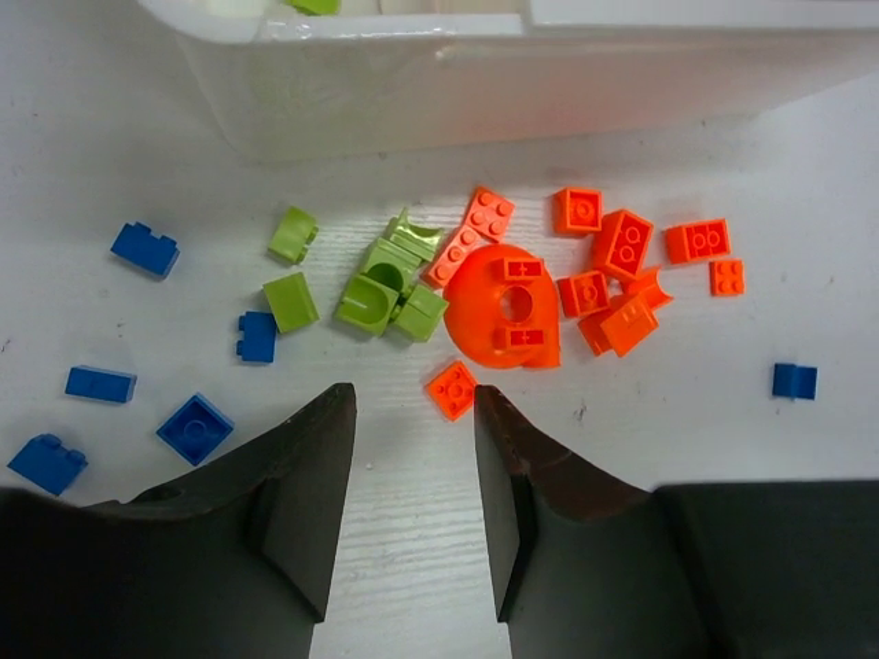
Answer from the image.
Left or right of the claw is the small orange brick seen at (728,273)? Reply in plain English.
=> From the hand's current position, the small orange brick seen at (728,273) is to the right.
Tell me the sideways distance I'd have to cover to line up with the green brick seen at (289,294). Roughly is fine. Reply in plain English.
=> The left-right offset of the green brick seen at (289,294) with respect to the end effector is 4 centimeters to the left.
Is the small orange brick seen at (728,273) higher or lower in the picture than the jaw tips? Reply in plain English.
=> In the picture, the small orange brick seen at (728,273) appears higher than the jaw tips.
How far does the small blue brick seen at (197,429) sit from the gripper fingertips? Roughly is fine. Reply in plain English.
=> Measured from the fingertips, the small blue brick seen at (197,429) is 7 centimeters away.
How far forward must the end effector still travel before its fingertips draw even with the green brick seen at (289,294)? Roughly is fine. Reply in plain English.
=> In the pointing direction, the distance still to close between the jaws and the green brick seen at (289,294) is 3 centimeters.
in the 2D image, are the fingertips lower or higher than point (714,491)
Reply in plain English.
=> In the 2D image, the fingertips appear higher than point (714,491).
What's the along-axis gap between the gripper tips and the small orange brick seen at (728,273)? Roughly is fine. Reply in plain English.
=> In the gripper's forward direction, the gap from the tips to the small orange brick seen at (728,273) measures 9 centimeters.
